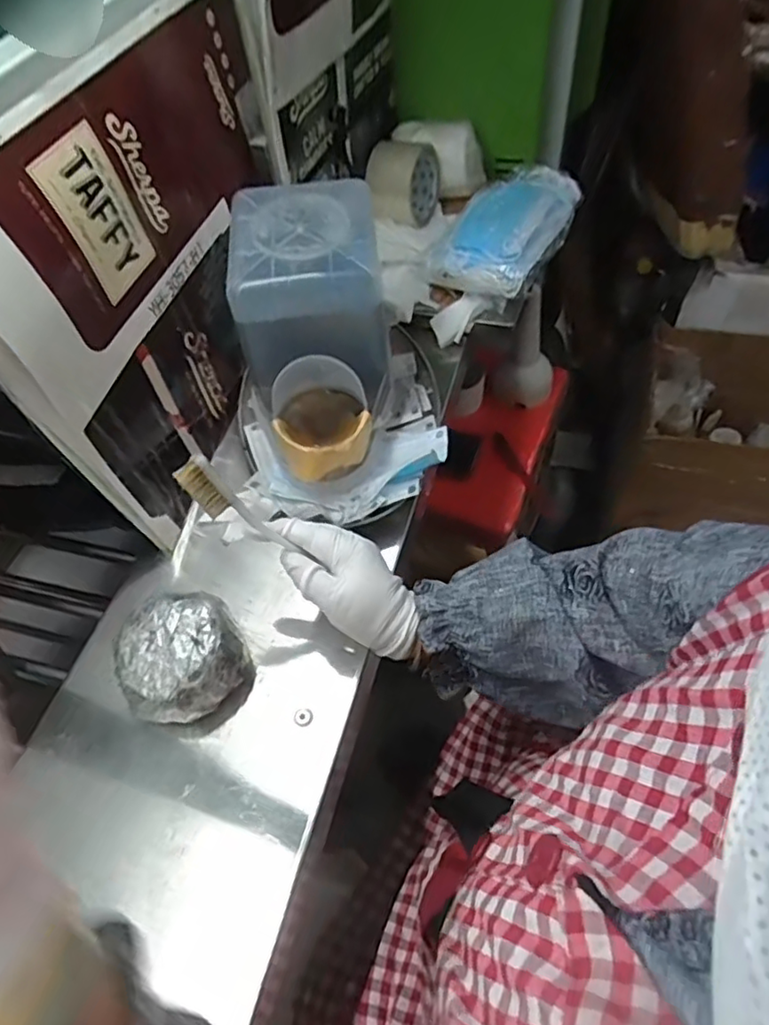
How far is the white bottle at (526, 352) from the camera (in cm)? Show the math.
Edges: (532, 288), (547, 398)
True size ~ 16.0 cm
Size in the image = sqrt((547 - 532)**2 + (398 - 288)**2) = 111 px
Focal length ~ 620 px
Distance = focal length * true size / size in the image = 620 * 16.0 / 111 = 89.4 cm
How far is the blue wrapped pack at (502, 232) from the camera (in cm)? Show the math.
Edges: (557, 170), (459, 291)
True size ~ 18.5 cm
Size in the image = sqrt((557 - 459)**2 + (291 - 170)**2) = 156 px
Distance = focal length * true size / size in the image = 620 * 18.5 / 156 = 73.5 cm
